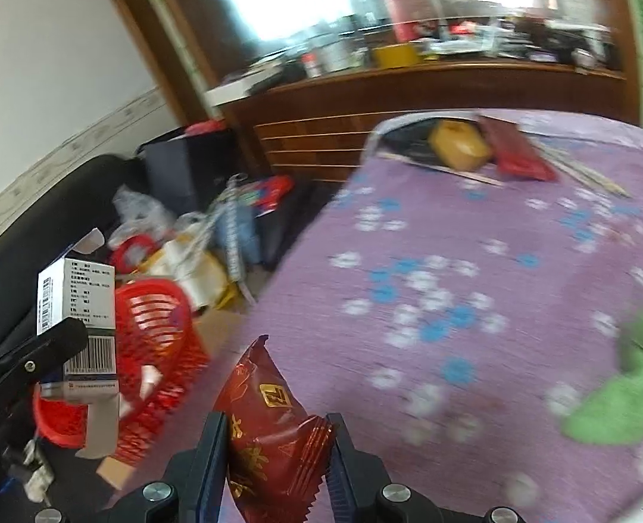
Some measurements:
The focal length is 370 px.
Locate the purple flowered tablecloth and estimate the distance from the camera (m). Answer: (487, 285), 0.290 m
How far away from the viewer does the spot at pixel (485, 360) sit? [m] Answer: roughly 0.235 m
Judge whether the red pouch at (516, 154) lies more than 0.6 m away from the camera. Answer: no
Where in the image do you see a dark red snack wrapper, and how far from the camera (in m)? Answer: (271, 439), 0.102 m
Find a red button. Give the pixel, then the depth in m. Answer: can't see any red button
